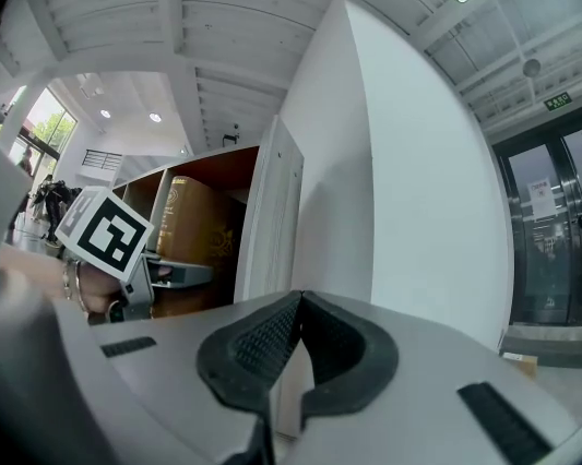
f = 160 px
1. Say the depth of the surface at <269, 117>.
About 77.0 inches from the camera.
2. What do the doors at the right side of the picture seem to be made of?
They seem to be made of glass panels set in dark frames.
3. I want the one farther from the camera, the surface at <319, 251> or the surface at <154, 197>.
The surface at <154, 197>, I'd say.
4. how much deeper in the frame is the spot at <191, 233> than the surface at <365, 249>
By about 1.4 inches.
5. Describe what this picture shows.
A wide-angle view from a gripper shows its dark fingertips in front, a white wall, a shelf holding a brown book-like object, a hand with another gripper bearing a black-and-white marker, and dark-framed glass doors on the right.
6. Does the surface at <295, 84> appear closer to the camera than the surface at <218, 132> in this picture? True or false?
true
